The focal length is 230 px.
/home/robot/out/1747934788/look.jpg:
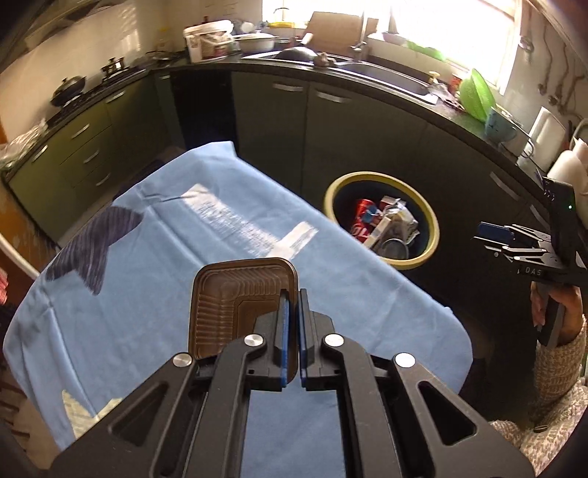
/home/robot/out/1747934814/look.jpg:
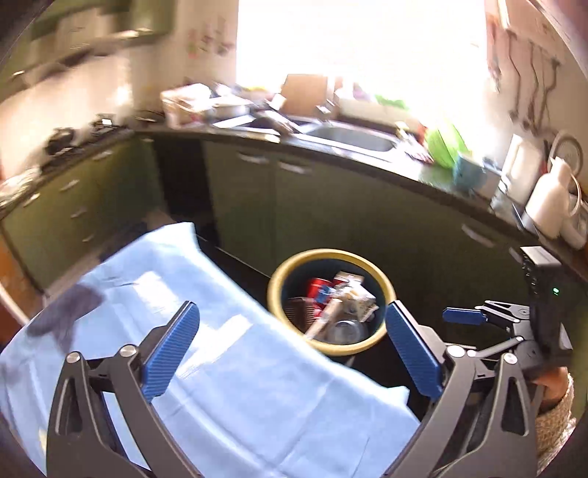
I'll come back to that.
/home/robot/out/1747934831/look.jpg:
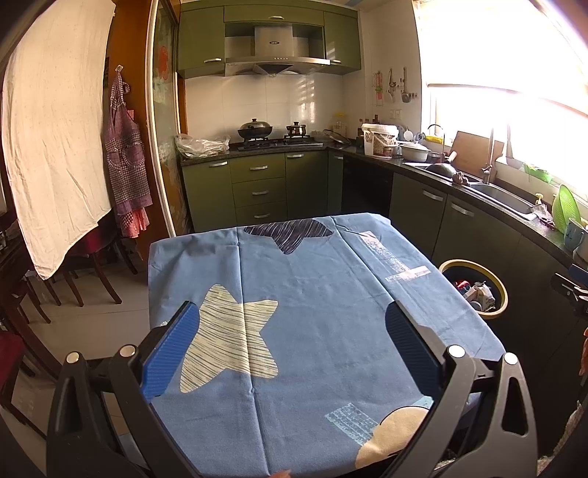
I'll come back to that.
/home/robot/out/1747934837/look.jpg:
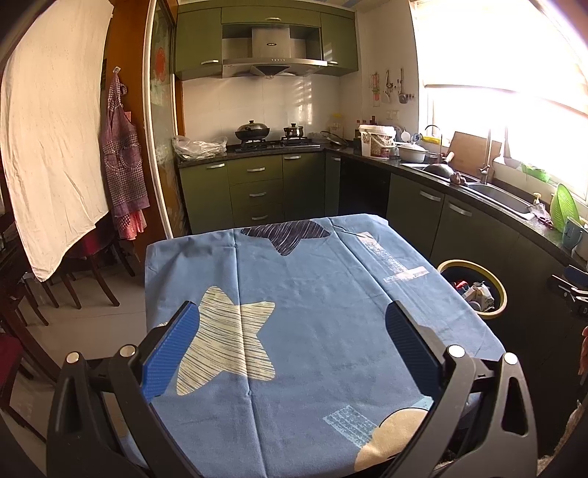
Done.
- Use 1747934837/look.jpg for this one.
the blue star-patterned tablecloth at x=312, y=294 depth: 40.4 cm
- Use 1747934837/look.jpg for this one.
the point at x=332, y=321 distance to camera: 34.4 cm
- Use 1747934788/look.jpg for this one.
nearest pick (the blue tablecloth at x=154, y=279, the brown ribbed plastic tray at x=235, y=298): the brown ribbed plastic tray
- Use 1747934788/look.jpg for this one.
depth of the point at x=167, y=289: 24.5 cm
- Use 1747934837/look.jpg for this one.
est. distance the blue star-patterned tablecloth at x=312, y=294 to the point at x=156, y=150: 134.1 cm
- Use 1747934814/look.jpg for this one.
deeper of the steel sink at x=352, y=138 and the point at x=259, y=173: the steel sink at x=352, y=138
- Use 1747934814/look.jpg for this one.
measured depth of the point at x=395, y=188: 56.0 cm
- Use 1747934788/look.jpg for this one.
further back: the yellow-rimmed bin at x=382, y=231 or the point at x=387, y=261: the yellow-rimmed bin at x=382, y=231
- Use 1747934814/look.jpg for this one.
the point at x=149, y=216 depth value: 167.8 cm
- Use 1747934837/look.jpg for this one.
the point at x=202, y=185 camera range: 174.1 cm
